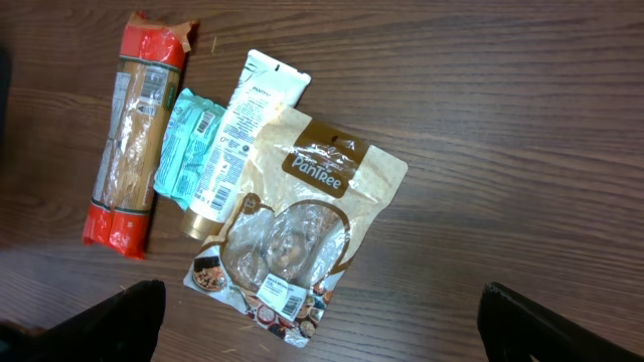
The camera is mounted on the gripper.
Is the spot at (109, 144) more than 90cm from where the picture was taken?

No.

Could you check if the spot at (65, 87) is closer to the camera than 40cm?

No.

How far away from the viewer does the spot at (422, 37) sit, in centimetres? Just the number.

33.1

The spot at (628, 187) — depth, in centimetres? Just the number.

27.8

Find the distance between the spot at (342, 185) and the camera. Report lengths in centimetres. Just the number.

33.0

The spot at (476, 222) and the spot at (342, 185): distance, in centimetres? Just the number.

13.3

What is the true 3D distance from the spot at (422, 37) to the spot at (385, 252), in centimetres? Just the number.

22.3

